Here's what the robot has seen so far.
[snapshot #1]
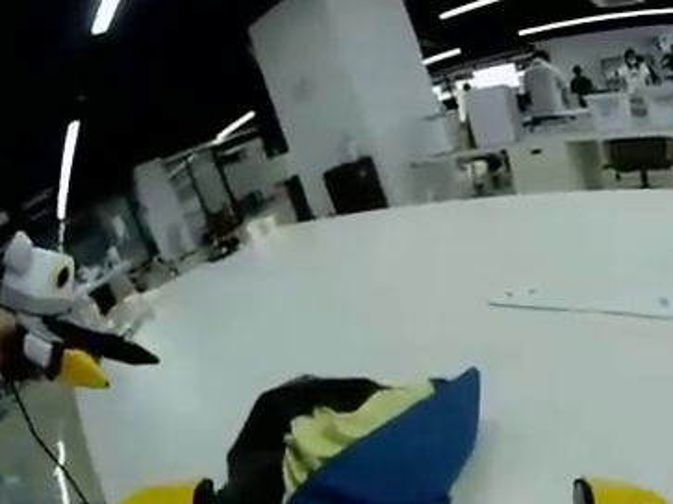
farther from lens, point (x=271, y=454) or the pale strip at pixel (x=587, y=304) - the pale strip at pixel (x=587, y=304)
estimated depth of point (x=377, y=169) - 3.01 m
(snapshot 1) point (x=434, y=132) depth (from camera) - 2.62 m
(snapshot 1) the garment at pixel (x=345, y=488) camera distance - 0.24 m
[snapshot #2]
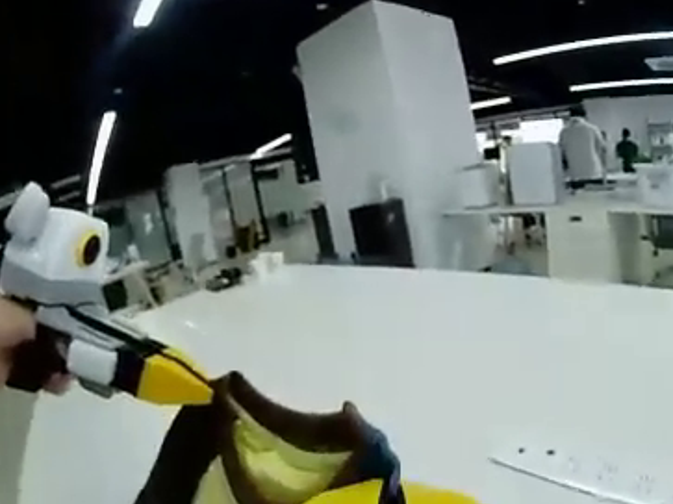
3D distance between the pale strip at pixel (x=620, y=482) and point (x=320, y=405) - 0.42 m
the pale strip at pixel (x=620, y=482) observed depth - 0.25 m
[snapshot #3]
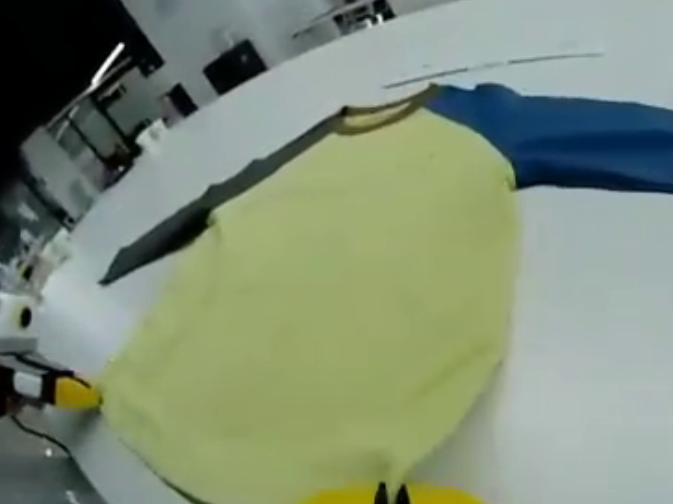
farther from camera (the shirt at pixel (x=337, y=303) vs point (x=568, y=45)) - point (x=568, y=45)
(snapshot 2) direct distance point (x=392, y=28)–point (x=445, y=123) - 0.90 m
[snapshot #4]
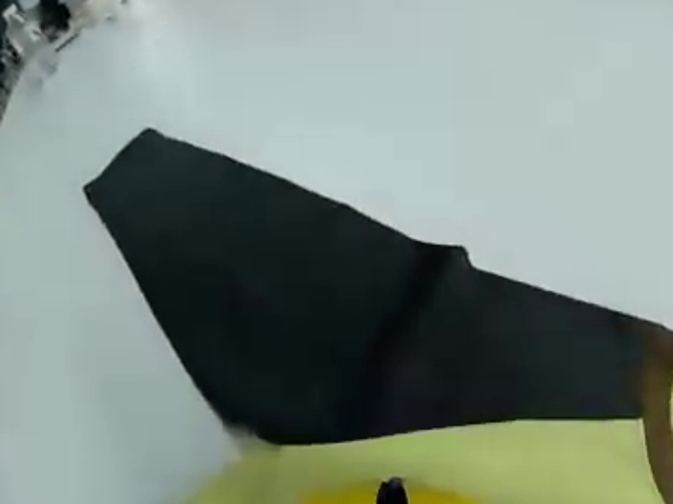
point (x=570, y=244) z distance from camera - 0.19 m
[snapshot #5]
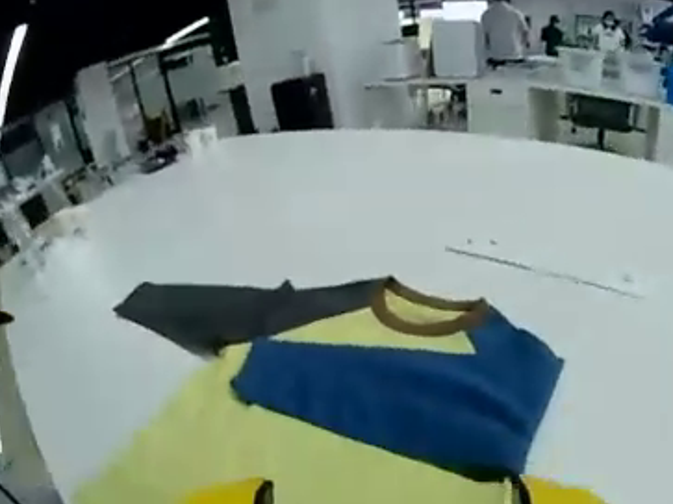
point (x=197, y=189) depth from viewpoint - 1.08 m
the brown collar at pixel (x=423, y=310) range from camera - 0.43 m
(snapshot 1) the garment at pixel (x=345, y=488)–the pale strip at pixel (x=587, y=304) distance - 0.39 m
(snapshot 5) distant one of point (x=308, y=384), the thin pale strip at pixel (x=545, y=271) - the thin pale strip at pixel (x=545, y=271)
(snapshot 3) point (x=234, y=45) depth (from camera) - 2.58 m
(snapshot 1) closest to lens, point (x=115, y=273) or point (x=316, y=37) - point (x=316, y=37)
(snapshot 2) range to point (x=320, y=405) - 0.55 m
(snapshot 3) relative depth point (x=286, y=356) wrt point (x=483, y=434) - 0.09 m
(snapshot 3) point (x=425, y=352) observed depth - 0.18 m
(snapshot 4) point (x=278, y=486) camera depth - 0.15 m
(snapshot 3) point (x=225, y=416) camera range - 0.22 m
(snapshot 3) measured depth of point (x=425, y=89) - 0.41 m
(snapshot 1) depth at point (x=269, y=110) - 3.58 m
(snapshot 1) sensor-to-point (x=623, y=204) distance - 0.71 m
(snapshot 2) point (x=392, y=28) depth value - 2.68 m
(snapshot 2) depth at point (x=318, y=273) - 1.47 m
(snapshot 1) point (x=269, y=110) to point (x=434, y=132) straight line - 1.71 m
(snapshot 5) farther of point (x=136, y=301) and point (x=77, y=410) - point (x=136, y=301)
